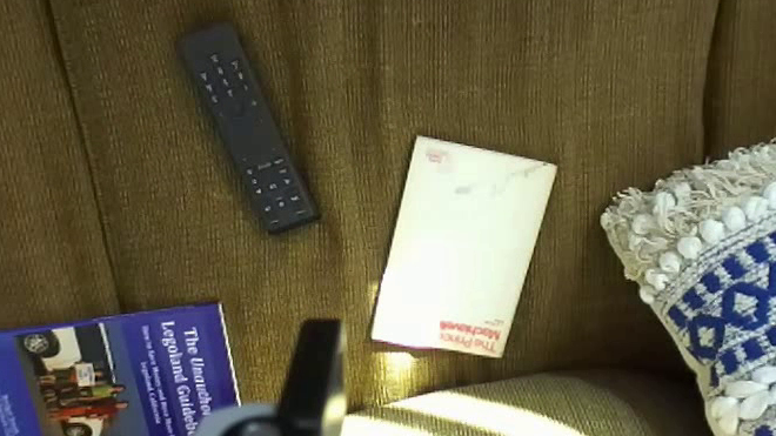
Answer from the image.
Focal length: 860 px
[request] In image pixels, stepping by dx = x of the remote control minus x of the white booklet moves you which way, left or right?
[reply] left
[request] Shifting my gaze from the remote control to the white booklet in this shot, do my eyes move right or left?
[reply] right
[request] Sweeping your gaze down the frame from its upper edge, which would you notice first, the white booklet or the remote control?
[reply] the remote control
